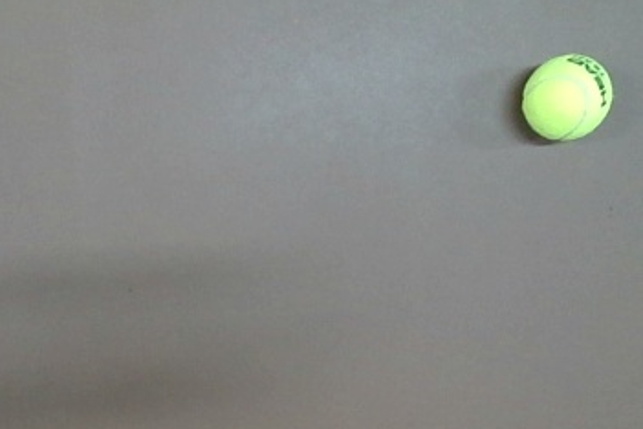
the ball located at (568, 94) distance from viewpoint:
55 cm.
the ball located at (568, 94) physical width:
7 cm.
